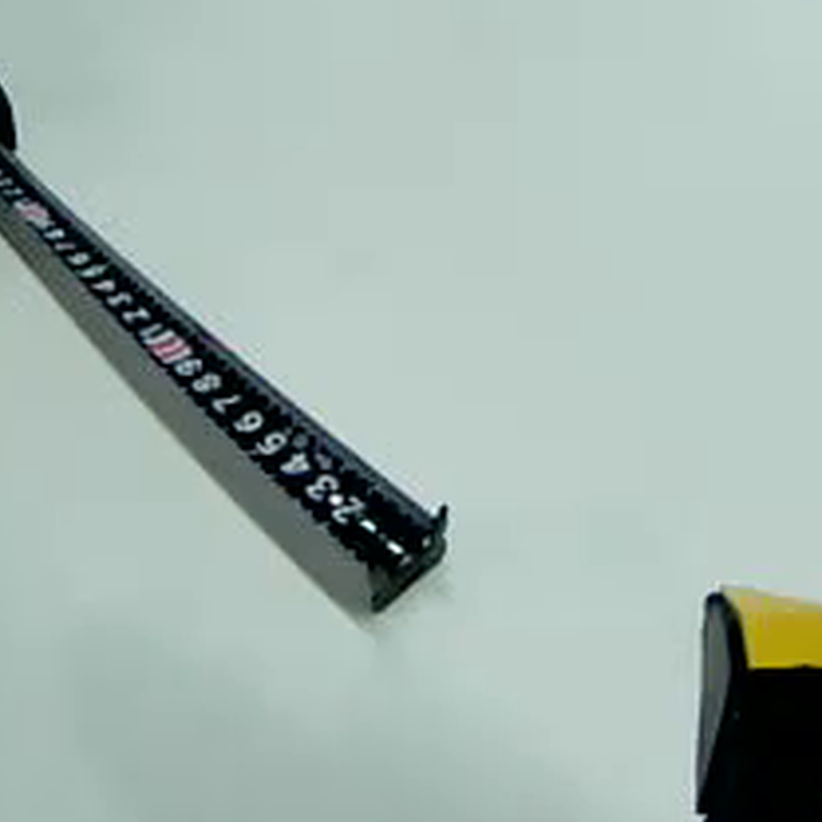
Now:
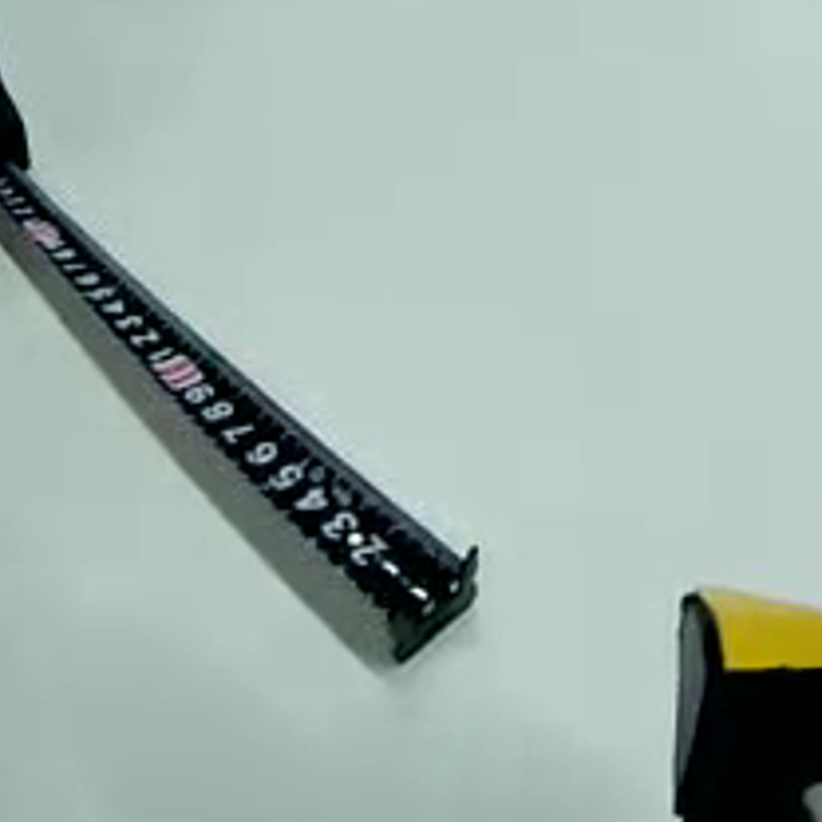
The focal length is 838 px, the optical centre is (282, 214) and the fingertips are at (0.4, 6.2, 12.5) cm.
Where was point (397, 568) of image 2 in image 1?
[375, 525]
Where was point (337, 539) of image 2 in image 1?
[320, 500]
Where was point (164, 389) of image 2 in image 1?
[156, 363]
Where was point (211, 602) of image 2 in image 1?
[205, 563]
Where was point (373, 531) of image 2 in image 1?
[352, 493]
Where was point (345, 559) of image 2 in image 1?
[327, 518]
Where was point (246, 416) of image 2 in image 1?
[234, 388]
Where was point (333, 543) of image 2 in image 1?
[316, 504]
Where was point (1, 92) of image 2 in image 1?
out of view
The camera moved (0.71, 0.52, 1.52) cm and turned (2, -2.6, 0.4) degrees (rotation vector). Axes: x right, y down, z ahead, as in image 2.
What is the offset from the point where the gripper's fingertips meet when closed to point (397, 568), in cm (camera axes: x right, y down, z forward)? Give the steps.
Match in image 1: (375, 525)
Lens distortion: too large to triangulate
Depth: about 16.8 cm
Right of the camera: about 2.5 cm
Down from the camera: about 7.6 cm
Offset = (right, down, depth) - fingertips = (2.5, 7.6, 16.8) - (0.4, 6.2, 12.5) = (2.1, 1.4, 4.3) cm
Is that point where the fingertips would close? no
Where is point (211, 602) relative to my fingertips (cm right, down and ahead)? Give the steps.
Match in image 1: (205, 563)
Lens distortion: large, but it has little effect on this depth
Corrected for the turn = (205, 563) rotated by (-2, 2.6, -0.4) degrees = (245, 597)
Parallax in x = 245 - 211 = 34 px
Pixels from centre = 245 - 282 = -37 px
Depth = (focal length * move right - pixels from centre * move ahead) / parallax = (838 * 0.71 - (-37) * 1.52) / 34 = (594.98 - (-56.24)) / 34 = 651.22 / 34 = 19.2 cm
Right of the camera: about -1.8 cm
Down from the camera: about 9.7 cm
Offset = (right, down, depth) - fingertips = (-1.8, 9.7, 19.2) - (0.4, 6.2, 12.5) = (-2.2, 3.5, 6.7) cm
Is that point where the fingertips would close? no
